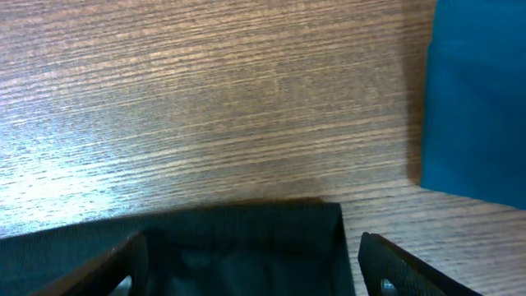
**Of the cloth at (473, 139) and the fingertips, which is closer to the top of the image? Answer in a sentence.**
The cloth at (473, 139) is nearer the top of the image than the fingertips.

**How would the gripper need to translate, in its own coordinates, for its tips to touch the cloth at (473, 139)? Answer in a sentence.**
Head 8.6 centimeters to the right, 3.0 centimeters up and 2.7 centimeters forward.

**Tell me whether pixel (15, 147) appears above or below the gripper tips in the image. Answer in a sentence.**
Pixel (15, 147) appears above the gripper tips in the image.

